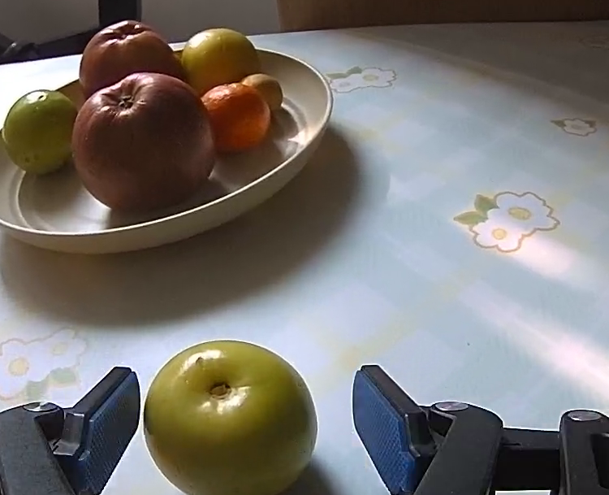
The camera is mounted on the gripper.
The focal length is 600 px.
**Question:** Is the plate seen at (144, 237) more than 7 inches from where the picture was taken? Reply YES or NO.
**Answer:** YES

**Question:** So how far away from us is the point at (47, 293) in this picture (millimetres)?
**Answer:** 247 millimetres

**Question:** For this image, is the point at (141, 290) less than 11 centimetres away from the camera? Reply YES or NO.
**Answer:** NO

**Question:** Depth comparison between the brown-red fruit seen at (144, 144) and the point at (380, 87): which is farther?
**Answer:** the point at (380, 87)

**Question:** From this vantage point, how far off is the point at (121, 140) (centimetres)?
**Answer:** 24.3 centimetres

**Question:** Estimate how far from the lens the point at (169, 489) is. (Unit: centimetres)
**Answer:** 17.3 centimetres

